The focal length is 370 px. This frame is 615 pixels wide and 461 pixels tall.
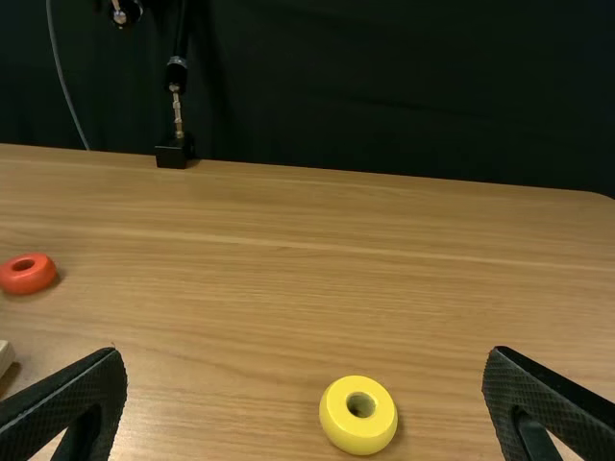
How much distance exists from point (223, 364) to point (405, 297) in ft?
0.59

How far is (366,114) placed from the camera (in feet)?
2.18

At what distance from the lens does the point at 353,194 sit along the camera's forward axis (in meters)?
0.54

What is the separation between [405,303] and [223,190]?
299 mm

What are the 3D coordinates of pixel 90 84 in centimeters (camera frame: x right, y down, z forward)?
(-38.8, -27.2, 68.1)

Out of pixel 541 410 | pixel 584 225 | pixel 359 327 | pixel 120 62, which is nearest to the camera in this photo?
pixel 541 410

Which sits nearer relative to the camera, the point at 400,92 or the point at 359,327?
the point at 359,327

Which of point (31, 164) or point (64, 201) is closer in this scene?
point (64, 201)

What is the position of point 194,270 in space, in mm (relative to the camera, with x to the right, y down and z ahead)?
(-106, 38, 371)

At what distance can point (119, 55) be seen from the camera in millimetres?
650

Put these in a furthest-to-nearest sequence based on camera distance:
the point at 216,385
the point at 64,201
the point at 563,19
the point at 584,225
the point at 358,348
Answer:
the point at 563,19
the point at 584,225
the point at 64,201
the point at 358,348
the point at 216,385

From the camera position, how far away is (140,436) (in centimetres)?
22.8

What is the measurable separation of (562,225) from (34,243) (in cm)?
65.0

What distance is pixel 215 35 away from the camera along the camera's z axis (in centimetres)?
63.1

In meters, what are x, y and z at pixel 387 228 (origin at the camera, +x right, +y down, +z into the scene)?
(0.108, -0.005, 0.466)

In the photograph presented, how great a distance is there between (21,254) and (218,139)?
418 mm

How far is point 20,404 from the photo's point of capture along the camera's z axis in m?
0.07

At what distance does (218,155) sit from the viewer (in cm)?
73.3

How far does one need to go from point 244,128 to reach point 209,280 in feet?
1.38

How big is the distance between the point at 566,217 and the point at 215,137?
596 millimetres

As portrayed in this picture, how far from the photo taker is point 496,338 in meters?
0.32

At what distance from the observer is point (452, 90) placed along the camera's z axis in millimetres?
625

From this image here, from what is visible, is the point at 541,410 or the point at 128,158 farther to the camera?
the point at 128,158
